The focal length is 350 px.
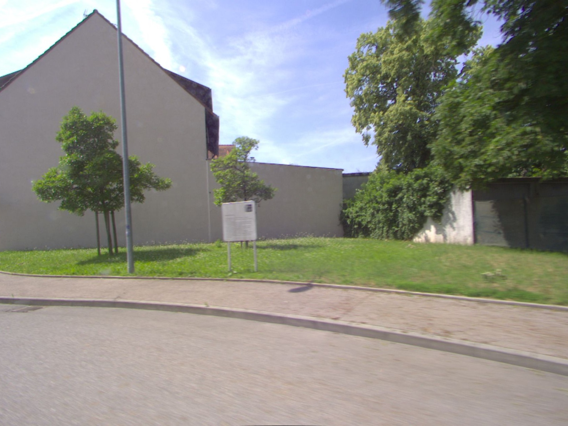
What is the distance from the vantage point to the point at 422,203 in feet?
46.8

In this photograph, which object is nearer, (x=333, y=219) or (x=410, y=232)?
(x=410, y=232)

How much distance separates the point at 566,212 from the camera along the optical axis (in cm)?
927

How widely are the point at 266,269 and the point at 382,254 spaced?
11.7ft

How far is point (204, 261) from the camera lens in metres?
10.1

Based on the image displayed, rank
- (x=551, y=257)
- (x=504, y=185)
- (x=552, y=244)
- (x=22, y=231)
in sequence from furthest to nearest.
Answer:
(x=22, y=231)
(x=504, y=185)
(x=552, y=244)
(x=551, y=257)

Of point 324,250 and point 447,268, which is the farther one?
point 324,250

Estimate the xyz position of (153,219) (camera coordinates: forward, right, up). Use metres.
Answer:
(18.02, -6.76, -0.31)

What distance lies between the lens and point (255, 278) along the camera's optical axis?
25.7 ft

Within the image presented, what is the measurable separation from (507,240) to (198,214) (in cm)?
1379

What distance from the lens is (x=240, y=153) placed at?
13.1 metres

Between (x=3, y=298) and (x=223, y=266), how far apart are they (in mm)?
4705

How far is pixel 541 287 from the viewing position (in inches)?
222

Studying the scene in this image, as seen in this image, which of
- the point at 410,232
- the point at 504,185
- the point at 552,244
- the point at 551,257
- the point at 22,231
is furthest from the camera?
the point at 22,231

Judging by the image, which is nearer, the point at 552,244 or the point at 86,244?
the point at 552,244

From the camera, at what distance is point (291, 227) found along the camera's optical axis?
1988 centimetres

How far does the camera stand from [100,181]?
11.1 m

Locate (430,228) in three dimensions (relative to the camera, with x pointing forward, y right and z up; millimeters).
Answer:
(14284, 5974, -628)

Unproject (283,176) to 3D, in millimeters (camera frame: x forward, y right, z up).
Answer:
(19728, -62, 1955)

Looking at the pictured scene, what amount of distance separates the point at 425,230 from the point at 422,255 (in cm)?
630

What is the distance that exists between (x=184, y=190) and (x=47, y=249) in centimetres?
668

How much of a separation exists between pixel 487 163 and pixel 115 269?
32.7 feet

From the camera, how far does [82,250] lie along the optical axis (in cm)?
1465
